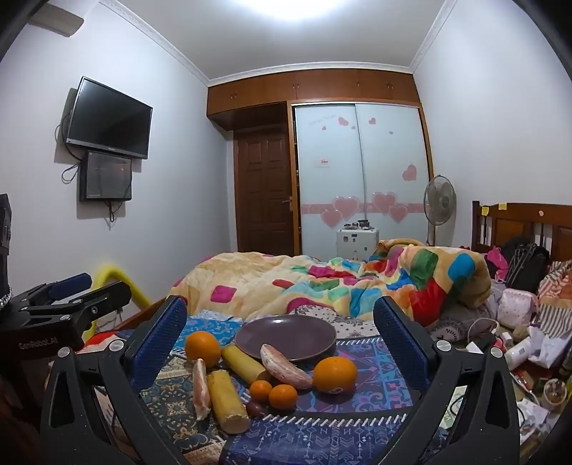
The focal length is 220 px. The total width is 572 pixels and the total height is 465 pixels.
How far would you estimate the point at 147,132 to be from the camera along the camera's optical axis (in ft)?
4.228

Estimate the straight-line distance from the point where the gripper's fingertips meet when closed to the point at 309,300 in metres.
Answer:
0.531

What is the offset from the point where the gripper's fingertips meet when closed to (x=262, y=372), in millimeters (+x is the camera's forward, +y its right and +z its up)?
(138, -24, -153)

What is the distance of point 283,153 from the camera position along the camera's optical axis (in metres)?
2.785

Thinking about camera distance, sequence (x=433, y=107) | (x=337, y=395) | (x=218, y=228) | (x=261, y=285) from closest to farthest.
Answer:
(x=337, y=395), (x=261, y=285), (x=433, y=107), (x=218, y=228)

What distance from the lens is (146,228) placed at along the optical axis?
1463mm

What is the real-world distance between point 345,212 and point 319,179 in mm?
425

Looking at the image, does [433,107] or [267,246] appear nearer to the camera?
[433,107]

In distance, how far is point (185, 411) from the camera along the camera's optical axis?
20.2 centimetres

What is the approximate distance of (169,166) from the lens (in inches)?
67.98

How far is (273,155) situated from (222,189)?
82.0 centimetres

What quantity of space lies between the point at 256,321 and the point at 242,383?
19.6 cm

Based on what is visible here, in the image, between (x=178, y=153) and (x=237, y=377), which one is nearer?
(x=237, y=377)

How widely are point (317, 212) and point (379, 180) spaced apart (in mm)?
731

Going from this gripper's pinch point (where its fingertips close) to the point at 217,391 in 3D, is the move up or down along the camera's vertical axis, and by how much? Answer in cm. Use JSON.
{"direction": "down", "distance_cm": 15.6}

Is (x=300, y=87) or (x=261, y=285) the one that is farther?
(x=300, y=87)

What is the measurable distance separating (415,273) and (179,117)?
89.08 inches

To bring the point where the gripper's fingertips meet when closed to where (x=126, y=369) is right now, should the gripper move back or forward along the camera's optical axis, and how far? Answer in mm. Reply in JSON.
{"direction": "back", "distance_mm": 71}

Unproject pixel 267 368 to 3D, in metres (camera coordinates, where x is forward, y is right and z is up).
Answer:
(0.272, -0.016, -0.184)

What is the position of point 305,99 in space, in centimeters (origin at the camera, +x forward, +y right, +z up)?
(205.1, 27.6, 148.3)

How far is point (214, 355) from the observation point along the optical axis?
307 millimetres

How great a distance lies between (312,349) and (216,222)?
2.500 metres

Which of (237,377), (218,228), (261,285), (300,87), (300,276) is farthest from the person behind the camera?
(218,228)

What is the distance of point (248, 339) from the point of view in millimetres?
401

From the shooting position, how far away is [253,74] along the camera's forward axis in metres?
2.095

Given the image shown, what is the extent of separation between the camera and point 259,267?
1.057 m

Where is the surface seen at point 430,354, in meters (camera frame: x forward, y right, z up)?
(0.060, 0.057, -0.044)
